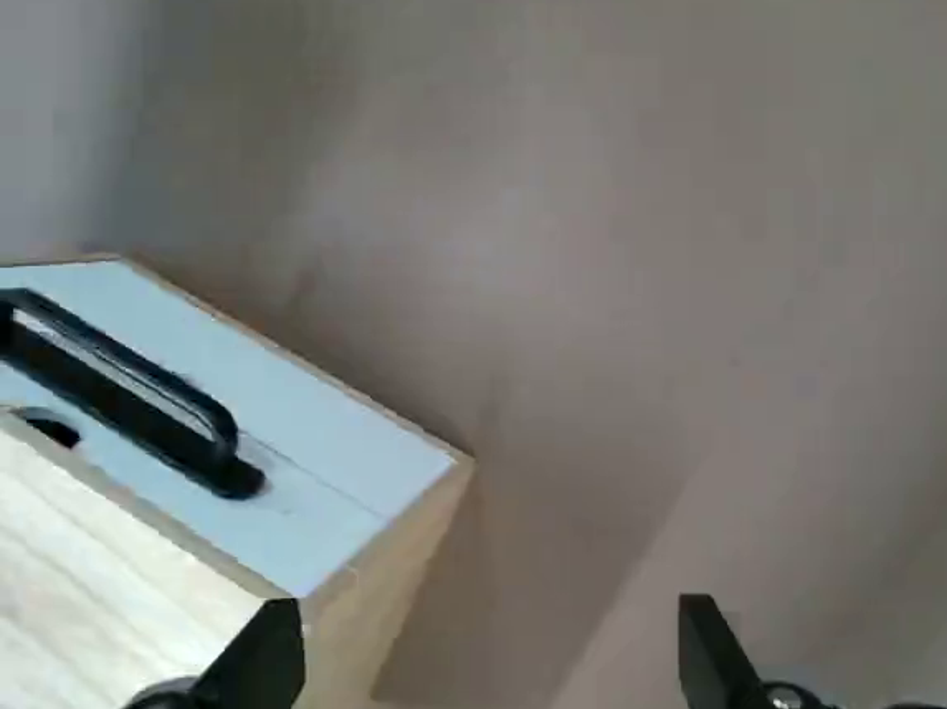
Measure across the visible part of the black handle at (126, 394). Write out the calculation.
True span ≈ 3.9 cm
Endpoints: (108, 424), (148, 360)
Span in pixels = √((148 − 108)² + (424 − 360)²) = 75 px
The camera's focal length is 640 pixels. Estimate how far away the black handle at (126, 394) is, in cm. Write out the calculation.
Depth = focal length × true span / span in pixels = 640 × 3.9 / 75 = 33.3 cm
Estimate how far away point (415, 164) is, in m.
0.429
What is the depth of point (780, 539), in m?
0.413
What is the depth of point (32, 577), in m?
0.324
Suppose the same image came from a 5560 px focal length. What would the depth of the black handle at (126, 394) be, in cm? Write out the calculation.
Depth = focal length × true span / span in pixels = 5560 × 3.9 / 75 = 289.1 cm
